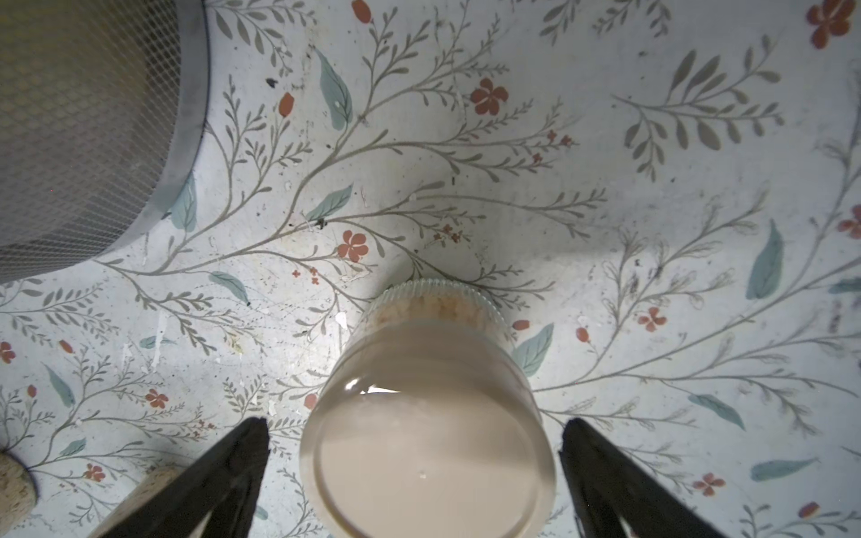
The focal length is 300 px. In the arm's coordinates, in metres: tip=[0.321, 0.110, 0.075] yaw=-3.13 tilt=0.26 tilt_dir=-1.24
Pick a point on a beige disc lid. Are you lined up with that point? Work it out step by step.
Beige disc lid: at (428, 456)
Spot straight below the gripper: (419, 436)
Error right in the picture ≈ 0.004 m
Error up in the picture ≈ 0.000 m
Picture right, in the arm's axes = (cos(yaw), sin(yaw)) = (cos(-3.13), sin(-3.13)) = (-1.000, -0.012)
Picture up, in the arm's axes = (-sin(yaw), cos(yaw)) = (0.012, -1.000)
Move = error right · picture right + error up · picture up = 0.004 · (-1.000, -0.012) + 0.000 · (0.012, -1.000) = (-0.004, 0.000) m
New position = tip + move = (0.321, 0.110) + (-0.004, 0.000) = (0.317, 0.110) m
Distance to move = √((-0.004)² + 0.000²) = 0.004 m
Lined up (within 0.02 m)? 0.004 < 0.02, so yes
